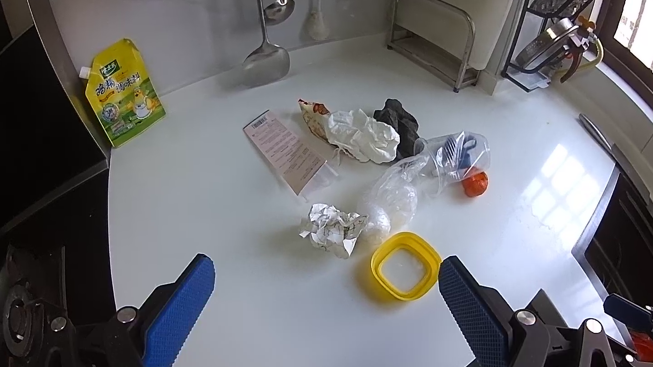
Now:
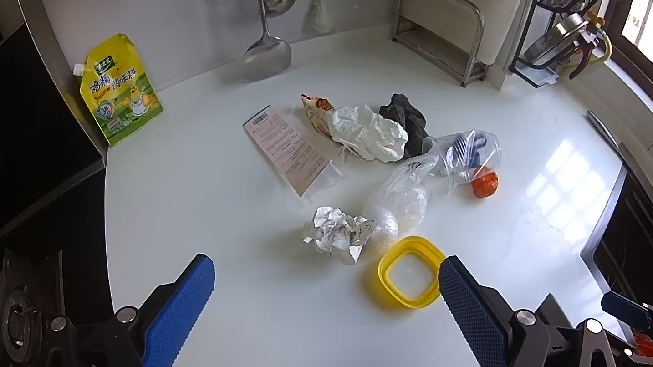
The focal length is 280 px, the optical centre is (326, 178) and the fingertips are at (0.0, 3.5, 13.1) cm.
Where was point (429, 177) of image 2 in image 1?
[420, 177]
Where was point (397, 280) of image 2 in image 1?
[390, 274]
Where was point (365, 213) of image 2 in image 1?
[359, 210]
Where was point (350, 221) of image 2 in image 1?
[344, 217]
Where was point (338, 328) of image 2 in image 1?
[333, 320]
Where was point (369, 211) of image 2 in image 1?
[363, 208]
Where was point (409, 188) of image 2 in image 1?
[401, 186]
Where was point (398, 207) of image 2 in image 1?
[390, 204]
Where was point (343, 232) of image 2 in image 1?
[337, 227]
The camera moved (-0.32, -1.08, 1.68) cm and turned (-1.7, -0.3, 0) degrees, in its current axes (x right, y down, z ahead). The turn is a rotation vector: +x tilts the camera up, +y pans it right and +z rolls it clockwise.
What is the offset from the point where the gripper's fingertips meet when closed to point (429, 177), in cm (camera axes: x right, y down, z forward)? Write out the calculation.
Match in image 1: (420, 177)
Lens distortion: small
Corrected for the turn = (420, 177) rotated by (1.7, 0.3, 0) degrees = (422, 169)
Parallax in y = 169 − 177 = -8 px, too small to triangulate
Depth by eye ≈ 30.8 cm
Right of the camera ≈ 11.8 cm
Down from the camera ≈ -0.1 cm
Offset = (right, down, depth) − fingertips = (11.8, -0.1, 30.8) − (0.0, 3.5, 13.1) = (11.8, -3.6, 17.7) cm
Would closing now pinch that exact spot? no
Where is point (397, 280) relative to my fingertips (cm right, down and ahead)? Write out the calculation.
Match in image 1: (390, 274)
Lens distortion: too large to triangulate
Depth by eye ≈ 27.5 cm
Right of the camera ≈ 7.5 cm
Down from the camera ≈ 10.7 cm
Offset = (right, down, depth) − fingertips = (7.5, 10.7, 27.5) − (0.0, 3.5, 13.1) = (7.5, 7.2, 14.4) cm
Would closing now pinch that exact spot? no
